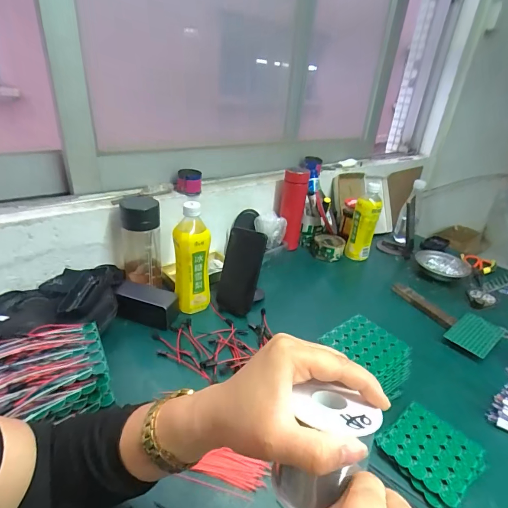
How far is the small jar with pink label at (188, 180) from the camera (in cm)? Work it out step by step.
Opposite edges: (188, 168), (188, 195)
Real size ≈ 6.0 cm
Size in the image = 195 − 168 = 27 px
Focal length ≈ 330 px
Depth = focal length × real size / size in the image = 330 × 6.0 / 27 = 73.3 cm
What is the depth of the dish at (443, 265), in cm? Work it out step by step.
Opposite edges: (415, 260), (471, 272)
Real size ≈ 15.7 cm
Size in the image = √((471 − 415)² + (272 − 260)²) = 57 px
Depth = focal length × real size / size in the image = 330 × 15.7 / 57 = 90.9 cm
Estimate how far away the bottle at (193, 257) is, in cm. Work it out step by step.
Opposite edges: (191, 200), (191, 314)
Real size ≈ 21.4 cm
Size in the image = 314 − 200 = 114 px
Depth = focal length × real size / size in the image = 330 × 21.4 / 114 = 61.9 cm
